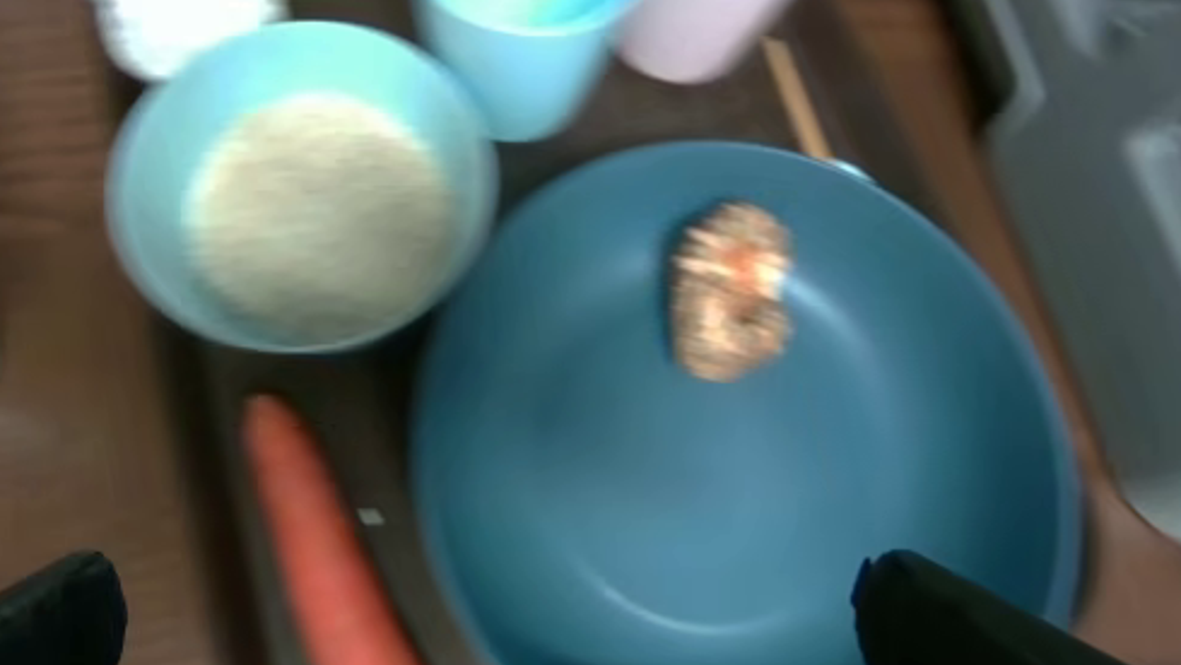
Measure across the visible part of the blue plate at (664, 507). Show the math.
Physical size ~ 20.2 cm
Edge pixels: (415, 445), (1068, 445)
Size in the image = 1068 - 415 = 653 px
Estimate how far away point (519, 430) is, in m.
0.270
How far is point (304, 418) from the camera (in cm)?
27.6
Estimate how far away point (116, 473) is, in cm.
26.7
